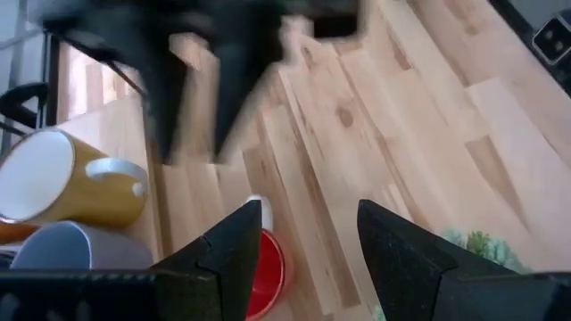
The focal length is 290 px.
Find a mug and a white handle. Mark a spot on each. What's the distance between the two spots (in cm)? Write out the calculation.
Mug: at (64, 183), depth ≈ 25.5 cm
White handle: at (103, 166), depth ≈ 26.9 cm
Difference across the image ≈ 3.0 cm
Depth difference = 26.9 - 25.5 = 1.4 cm
Total distance = sqrt(difference across the image^2 + depth difference^2) = sqrt(3.0^2 + 1.4^2) = 3.3 cm
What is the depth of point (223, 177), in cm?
40.6
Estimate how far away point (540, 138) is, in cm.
33.3
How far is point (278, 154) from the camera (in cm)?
40.0
